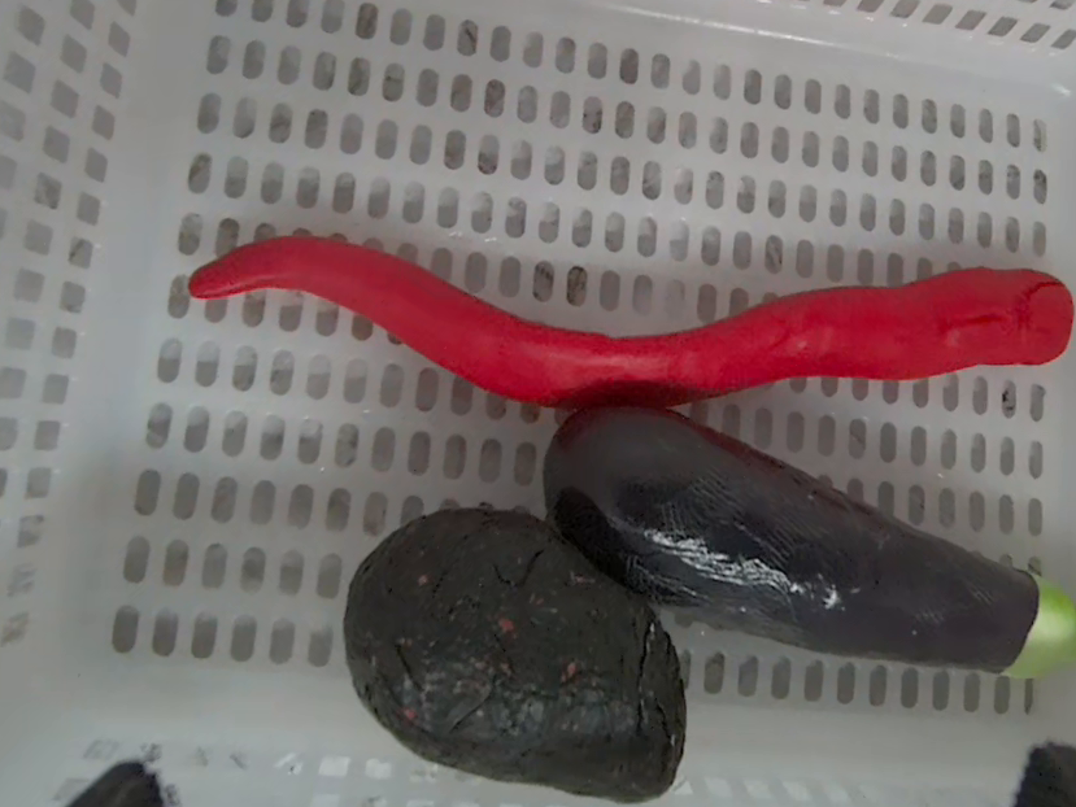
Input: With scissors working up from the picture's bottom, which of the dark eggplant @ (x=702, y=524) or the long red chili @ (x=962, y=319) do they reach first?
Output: The dark eggplant.
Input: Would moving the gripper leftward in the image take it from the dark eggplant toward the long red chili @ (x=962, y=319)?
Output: No.
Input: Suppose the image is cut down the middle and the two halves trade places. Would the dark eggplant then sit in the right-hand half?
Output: No.
